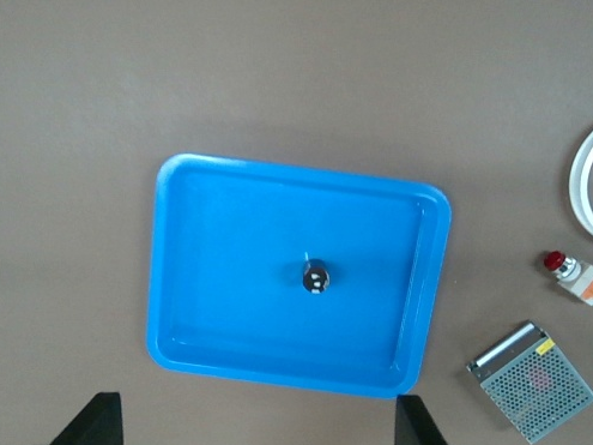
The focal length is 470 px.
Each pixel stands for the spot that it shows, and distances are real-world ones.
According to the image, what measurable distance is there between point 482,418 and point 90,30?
675mm

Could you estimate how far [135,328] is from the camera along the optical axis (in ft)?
1.905

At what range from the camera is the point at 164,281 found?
545 millimetres

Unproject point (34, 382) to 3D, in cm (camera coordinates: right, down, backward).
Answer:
(-34.7, 21.0, -59.2)

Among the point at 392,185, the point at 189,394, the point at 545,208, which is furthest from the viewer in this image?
the point at 189,394

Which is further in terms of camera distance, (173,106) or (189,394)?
(189,394)

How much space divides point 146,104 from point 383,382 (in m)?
0.437

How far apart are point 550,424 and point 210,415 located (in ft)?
1.412

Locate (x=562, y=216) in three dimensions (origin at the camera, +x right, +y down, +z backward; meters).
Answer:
(0.318, -0.007, -0.558)

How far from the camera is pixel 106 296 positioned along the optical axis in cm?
57.4

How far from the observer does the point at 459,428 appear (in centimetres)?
60.3

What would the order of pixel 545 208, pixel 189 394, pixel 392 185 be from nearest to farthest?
pixel 392 185, pixel 545 208, pixel 189 394

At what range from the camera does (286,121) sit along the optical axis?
1.774 ft

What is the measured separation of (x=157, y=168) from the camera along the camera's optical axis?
0.549m

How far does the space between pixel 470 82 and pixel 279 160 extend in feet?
0.763

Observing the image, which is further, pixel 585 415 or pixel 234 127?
pixel 585 415

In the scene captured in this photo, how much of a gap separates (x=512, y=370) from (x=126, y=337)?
478mm

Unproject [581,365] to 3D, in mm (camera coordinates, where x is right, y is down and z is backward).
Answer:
(365, 183, -589)

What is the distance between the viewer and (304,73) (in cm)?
53.2

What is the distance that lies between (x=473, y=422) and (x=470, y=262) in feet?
0.720

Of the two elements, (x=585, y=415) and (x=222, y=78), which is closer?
(x=222, y=78)

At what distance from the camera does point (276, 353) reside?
1.915 ft

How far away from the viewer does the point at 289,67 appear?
0.531 metres
